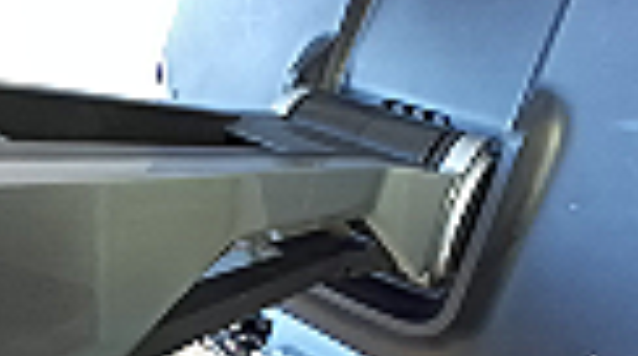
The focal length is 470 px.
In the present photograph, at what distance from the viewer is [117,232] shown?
0.12 meters

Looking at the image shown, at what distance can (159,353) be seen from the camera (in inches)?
6.78

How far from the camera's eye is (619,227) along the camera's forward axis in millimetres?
349

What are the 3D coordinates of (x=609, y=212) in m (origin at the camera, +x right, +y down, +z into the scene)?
(0.224, 0.026, 0.353)

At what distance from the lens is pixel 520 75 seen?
397 millimetres

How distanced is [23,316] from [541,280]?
0.36m

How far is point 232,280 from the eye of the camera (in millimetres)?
215

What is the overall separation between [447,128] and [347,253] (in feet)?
0.46

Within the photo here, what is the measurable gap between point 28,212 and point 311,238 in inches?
7.45

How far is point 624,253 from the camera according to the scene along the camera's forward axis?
1.138 feet

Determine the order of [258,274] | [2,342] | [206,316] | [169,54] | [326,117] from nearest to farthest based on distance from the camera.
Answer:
[2,342] < [206,316] < [258,274] < [326,117] < [169,54]

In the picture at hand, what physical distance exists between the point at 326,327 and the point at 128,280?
1.128 feet

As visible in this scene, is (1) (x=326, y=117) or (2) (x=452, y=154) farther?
(1) (x=326, y=117)

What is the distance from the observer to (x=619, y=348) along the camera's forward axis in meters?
0.34

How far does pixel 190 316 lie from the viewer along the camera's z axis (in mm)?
185

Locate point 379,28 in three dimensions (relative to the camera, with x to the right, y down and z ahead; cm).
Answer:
(6.1, -14.9, 48.1)

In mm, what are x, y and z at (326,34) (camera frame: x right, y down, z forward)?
(9, -144, 484)

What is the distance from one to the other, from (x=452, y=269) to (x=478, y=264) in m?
0.04

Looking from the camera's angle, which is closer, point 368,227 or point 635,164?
point 368,227

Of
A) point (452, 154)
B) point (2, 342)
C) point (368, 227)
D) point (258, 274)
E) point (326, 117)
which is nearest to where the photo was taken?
point (2, 342)

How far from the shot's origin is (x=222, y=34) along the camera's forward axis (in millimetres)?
552

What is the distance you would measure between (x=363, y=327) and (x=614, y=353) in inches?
8.08

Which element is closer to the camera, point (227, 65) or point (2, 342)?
point (2, 342)
